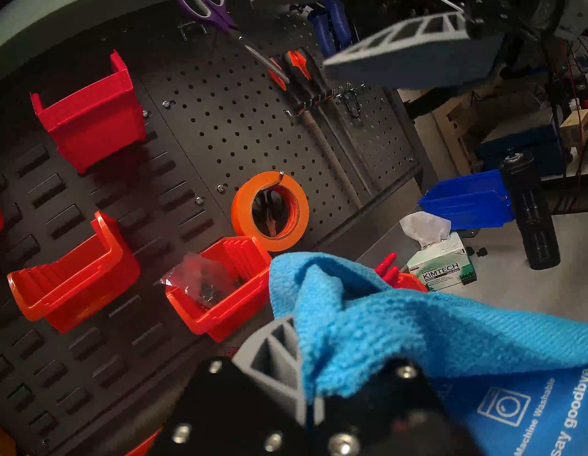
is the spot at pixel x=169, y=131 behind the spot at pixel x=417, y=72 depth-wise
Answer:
yes
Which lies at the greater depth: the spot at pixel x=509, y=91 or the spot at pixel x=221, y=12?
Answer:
the spot at pixel x=509, y=91
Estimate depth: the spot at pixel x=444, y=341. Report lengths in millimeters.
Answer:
93 millimeters
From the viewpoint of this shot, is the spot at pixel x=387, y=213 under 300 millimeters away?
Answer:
no
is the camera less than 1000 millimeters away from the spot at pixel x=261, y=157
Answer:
yes
